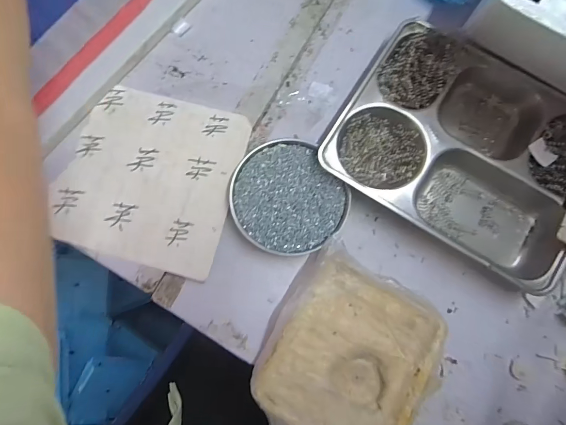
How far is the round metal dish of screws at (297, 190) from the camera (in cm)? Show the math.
Opposite edges: (228, 197), (351, 197)
True size ~ 14.7 cm
Size in the image = 351 - 228 = 123 px
Focal length ~ 360 px
Distance from the camera = focal length * true size / size in the image = 360 * 14.7 / 123 = 43.0 cm
